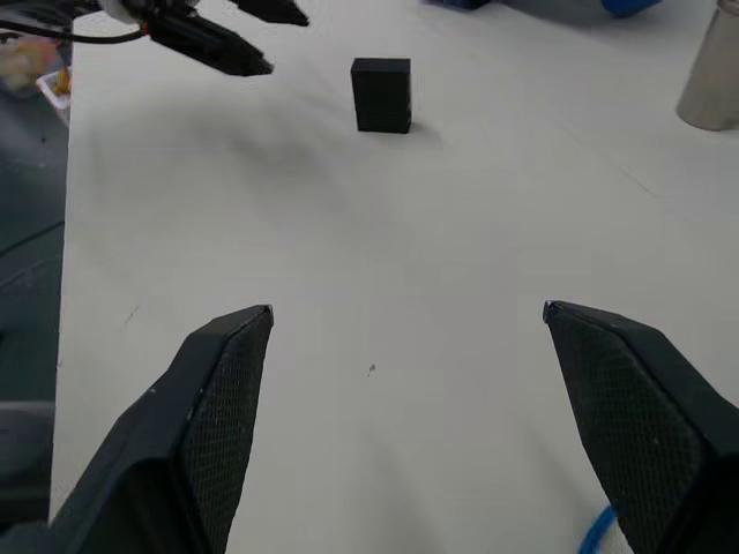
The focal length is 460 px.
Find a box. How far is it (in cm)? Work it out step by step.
Pixel: (381, 96)
Endpoints: (381, 58), (381, 132)
Apparent size = 132 − 58 = 74 px
Actual size ≈ 5.4 cm
Distance from the camera = focal length × actual size / apparent size = 460 × 5.4 / 74 = 33.6 cm
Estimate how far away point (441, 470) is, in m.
0.189
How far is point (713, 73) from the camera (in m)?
0.326
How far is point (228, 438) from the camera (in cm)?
7.2
